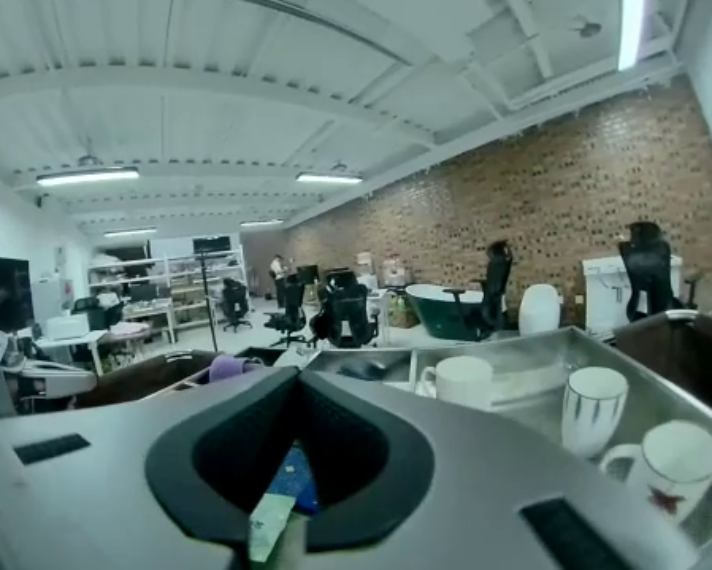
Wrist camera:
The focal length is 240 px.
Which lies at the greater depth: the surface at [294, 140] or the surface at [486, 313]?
surface at [294, 140]
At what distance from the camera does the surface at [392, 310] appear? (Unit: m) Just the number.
4.00
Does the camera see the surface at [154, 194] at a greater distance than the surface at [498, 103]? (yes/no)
Yes
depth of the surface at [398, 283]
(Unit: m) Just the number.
3.95
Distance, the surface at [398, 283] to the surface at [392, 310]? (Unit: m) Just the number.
0.45
